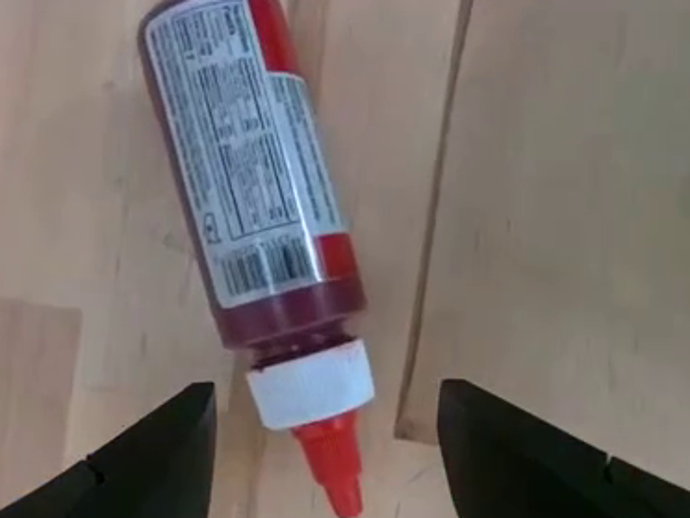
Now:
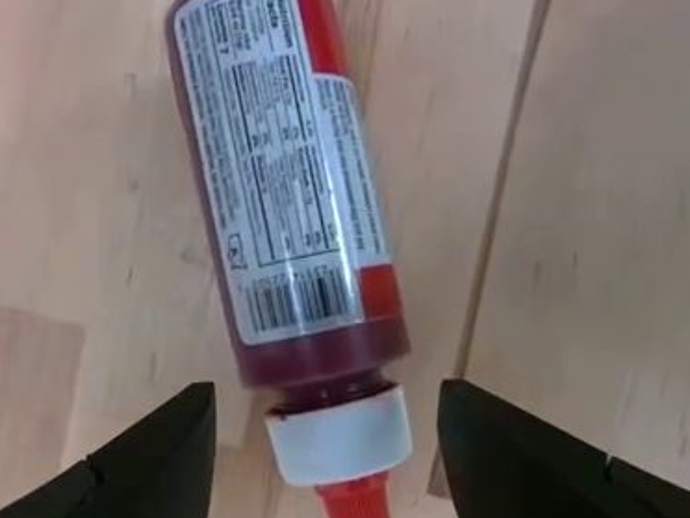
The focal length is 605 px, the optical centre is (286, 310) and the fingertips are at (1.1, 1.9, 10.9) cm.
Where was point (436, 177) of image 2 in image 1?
[382, 161]
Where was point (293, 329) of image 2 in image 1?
[264, 291]
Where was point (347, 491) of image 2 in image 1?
[320, 430]
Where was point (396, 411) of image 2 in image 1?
[358, 359]
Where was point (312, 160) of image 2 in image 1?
[271, 146]
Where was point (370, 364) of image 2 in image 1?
[332, 317]
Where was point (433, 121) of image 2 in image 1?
[376, 110]
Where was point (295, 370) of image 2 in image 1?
[268, 326]
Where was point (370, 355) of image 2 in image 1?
[331, 310]
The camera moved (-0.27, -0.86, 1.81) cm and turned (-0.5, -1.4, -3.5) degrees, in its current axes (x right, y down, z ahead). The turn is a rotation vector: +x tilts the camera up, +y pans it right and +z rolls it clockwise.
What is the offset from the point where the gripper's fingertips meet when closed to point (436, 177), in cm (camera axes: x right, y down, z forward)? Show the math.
Match in image 1: (382, 161)
Lens distortion: small
Without the rotation = (382, 161) rotated by (0.5, 1.4, 3.5) degrees = (407, 161)
Shift in x = 407 − 436 = -29 px
Pixels from centre = 407 − 286 = 121 px
Depth = (focal length × move right − pixels from centre × move ahead) / shift = (605 × (-0.27) − 121 × 1.81) / (-29) = (-163.35 − 219.01) / (-29) = -382.36 / (-29) = 13.2 cm
Right of the camera = (x − centre x) × depth / focal length = (436 − 286) × 13.2 / 605 = 3.3 cm
Down from the camera = (y − centre y) × depth / focal length = (177 − 310) × 13.2 / 605 = -2.9 cm
Offset = (right, down, depth) − fingertips = (3.3, -2.9, 13.2) − (1.1, 1.9, 10.9) = (2.2, -4.8, 2.3) cm
Between the fingers? no
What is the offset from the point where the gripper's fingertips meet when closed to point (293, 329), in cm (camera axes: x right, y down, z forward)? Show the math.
Match in image 1: (264, 291)
Lens distortion: small
Without the rotation = (264, 291) rotated by (0.5, 1.4, 3.5) degrees = (280, 285)
Shift in y = 285 − 329 = -44 px
Pixels from centre = 285 − 310 = -25 px
Depth = (focal length × move down − pixels from centre × move ahead) / shift = (605 × (-0.86) − (-25) × 1.81) / (-44) = (-520.3 − (-45.25)) / (-44) = -475.05 / (-44) = 10.8 cm
Right of the camera = (x − centre x) × depth / focal length = (293 − 286) × 10.8 / 605 = 0.1 cm
Down from the camera = (y − centre y) × depth / focal length = (329 − 310) × 10.8 / 605 = 0.3 cm
Offset = (right, down, depth) − fingertips = (0.1, 0.3, 10.8) − (1.1, 1.9, 10.9) = (-1.0, -1.6, -0.1) cm
Between the fingers? maybe
